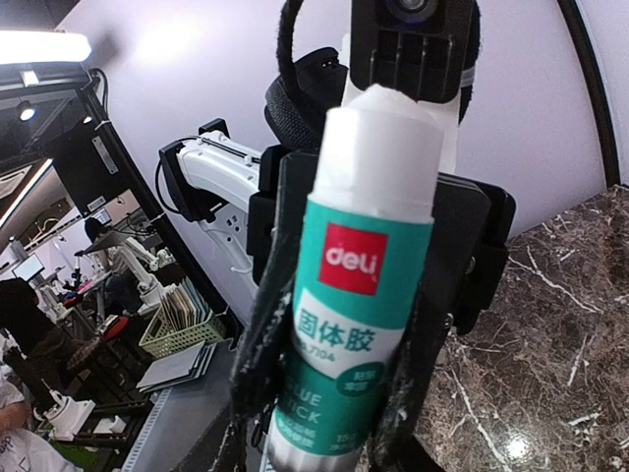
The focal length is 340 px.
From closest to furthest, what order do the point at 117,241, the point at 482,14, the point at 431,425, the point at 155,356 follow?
the point at 431,425, the point at 482,14, the point at 155,356, the point at 117,241

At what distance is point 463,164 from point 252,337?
661 millimetres

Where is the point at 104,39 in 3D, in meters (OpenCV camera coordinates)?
(-0.443, -0.434, 0.564)

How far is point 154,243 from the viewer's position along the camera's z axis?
91.4 centimetres

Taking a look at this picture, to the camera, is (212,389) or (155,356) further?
(155,356)

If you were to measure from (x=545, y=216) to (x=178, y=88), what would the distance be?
0.841 metres

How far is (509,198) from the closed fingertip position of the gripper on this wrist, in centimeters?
10.2

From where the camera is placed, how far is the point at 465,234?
92 mm

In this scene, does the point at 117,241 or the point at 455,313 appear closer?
the point at 455,313

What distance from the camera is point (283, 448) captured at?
67 mm

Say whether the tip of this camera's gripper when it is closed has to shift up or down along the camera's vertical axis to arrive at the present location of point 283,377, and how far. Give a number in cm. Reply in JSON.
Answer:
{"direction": "up", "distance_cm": 2.3}

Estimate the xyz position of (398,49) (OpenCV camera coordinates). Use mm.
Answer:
(28, -55, 87)

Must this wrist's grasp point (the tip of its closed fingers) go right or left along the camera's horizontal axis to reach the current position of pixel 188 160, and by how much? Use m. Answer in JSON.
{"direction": "left", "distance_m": 0.135}

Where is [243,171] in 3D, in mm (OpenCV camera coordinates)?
(-60, -63, 317)

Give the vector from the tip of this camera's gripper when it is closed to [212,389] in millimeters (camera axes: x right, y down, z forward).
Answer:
(-204, 284, 576)

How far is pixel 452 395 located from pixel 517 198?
1.492 feet

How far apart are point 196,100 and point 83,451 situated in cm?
96.8

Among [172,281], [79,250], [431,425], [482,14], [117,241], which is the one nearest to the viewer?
[431,425]

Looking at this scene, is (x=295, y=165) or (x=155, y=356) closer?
(x=295, y=165)

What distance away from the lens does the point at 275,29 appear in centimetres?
54.5

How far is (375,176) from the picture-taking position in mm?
52

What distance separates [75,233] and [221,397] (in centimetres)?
362.6

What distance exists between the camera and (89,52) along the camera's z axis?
0.530 meters

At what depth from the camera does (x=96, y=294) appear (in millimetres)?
3038

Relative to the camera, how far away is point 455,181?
10.2cm

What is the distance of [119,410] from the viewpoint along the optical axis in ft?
2.305

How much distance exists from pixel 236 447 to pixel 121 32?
0.787 metres
